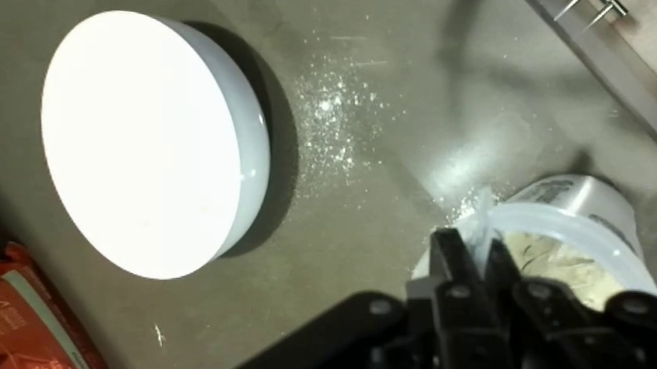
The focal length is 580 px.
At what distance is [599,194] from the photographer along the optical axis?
10.08 inches

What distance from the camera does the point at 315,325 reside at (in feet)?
0.374

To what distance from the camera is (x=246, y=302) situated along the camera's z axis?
0.439m

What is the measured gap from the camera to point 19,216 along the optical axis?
556mm

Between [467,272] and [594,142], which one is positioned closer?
[467,272]

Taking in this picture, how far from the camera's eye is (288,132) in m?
0.386

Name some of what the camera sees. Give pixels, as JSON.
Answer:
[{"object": "clear handle", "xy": [482, 223]}]

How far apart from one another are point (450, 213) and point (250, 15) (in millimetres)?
181

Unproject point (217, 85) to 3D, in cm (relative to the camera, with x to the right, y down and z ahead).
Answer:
(-6.0, -5.3, 32.2)

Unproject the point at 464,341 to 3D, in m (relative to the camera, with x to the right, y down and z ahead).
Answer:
(0.024, 0.028, 0.099)

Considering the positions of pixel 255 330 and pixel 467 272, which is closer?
pixel 467 272

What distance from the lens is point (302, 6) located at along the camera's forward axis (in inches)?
14.23

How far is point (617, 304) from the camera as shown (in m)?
0.117

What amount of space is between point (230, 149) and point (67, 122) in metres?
0.139

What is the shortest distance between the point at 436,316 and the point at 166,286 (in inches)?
15.75

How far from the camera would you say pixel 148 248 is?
38.4cm

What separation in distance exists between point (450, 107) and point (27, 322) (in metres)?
0.401
